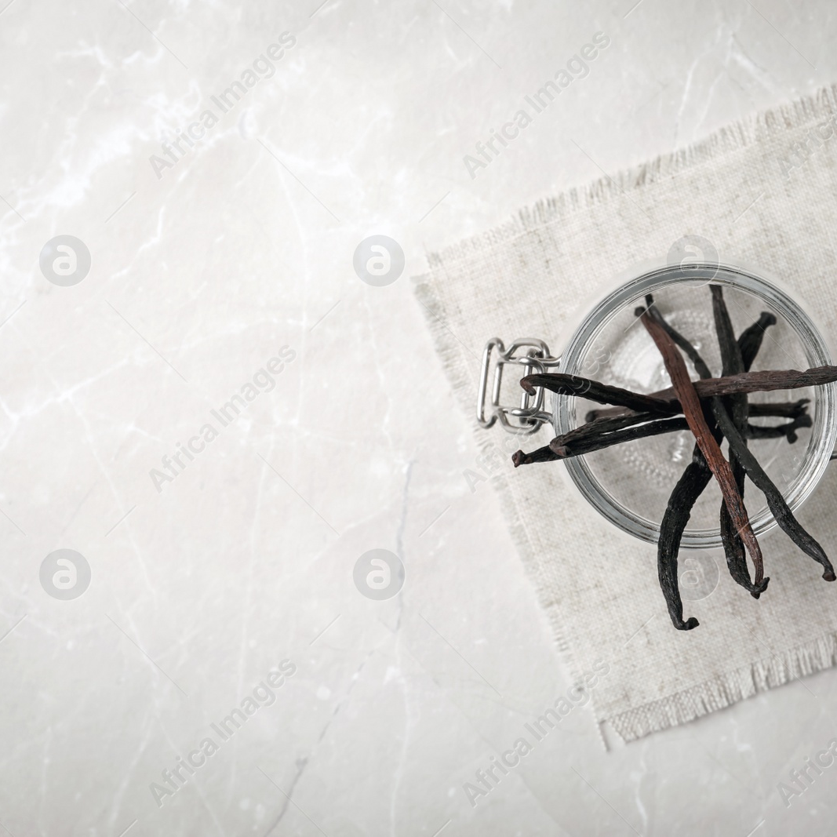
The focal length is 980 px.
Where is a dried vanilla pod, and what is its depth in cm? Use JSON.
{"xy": [709, 431], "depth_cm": 32.4}
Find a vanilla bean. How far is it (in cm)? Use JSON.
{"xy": [700, 385], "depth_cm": 32.8}
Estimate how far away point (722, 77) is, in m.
0.423
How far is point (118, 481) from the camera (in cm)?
43.7
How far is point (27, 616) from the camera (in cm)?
43.9
